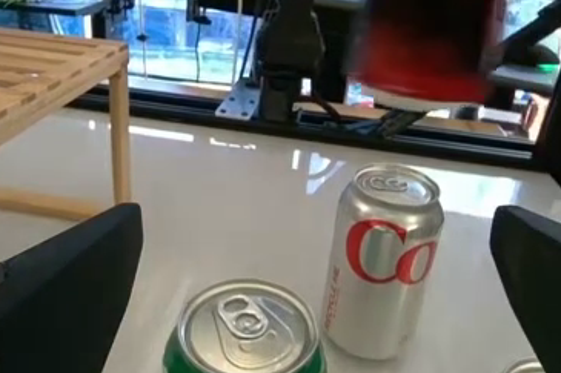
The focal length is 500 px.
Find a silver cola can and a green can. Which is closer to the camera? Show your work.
Silver cola can: at (381, 263), depth ≈ 29.8 cm
Green can: at (243, 353), depth ≈ 18.0 cm
Comparison: 18.0 < 29.8
Closer to the camera: green can
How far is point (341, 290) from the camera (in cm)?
32.9
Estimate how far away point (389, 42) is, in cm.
22.2
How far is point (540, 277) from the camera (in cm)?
8.7
